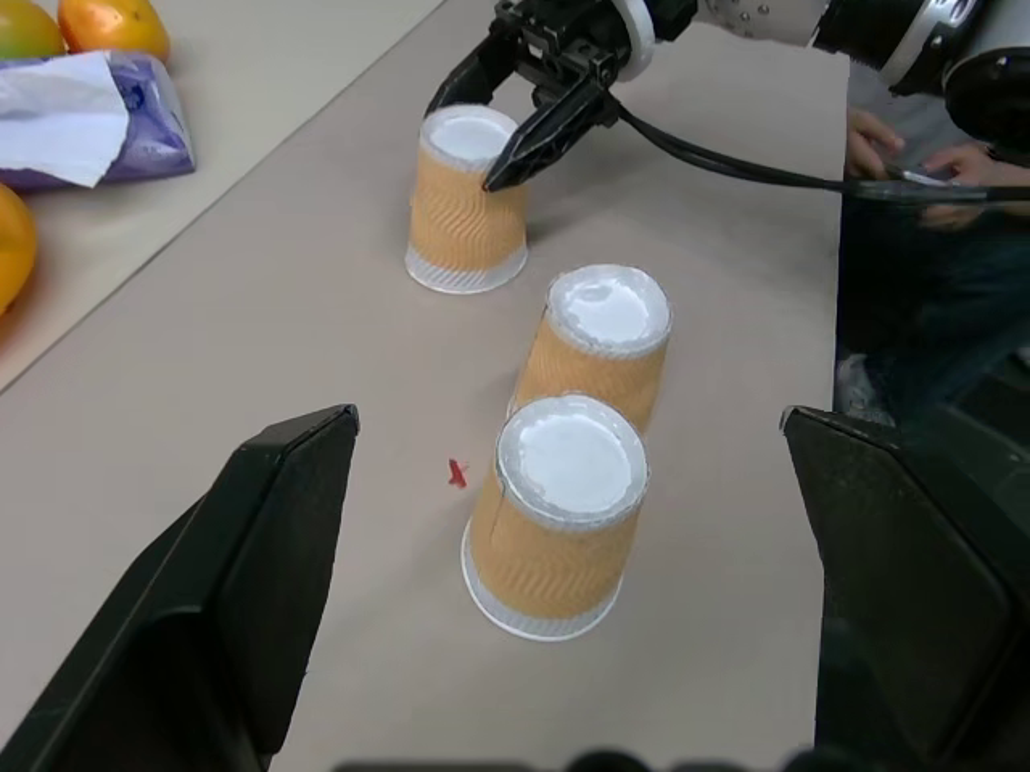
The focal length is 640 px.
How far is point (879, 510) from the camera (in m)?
0.078
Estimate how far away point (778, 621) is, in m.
0.260
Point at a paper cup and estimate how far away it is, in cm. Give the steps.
Position in the image: (467, 245)
Edges: (462, 292), (483, 107)
Span in pixels = sqrt((483 - 462)**2 + (292 - 107)**2) = 186 px
Actual span ~ 9.9 cm
Distance = focal length * actual span / span in pixels = 640 * 9.9 / 186 = 34.1 cm
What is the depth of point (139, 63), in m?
0.386
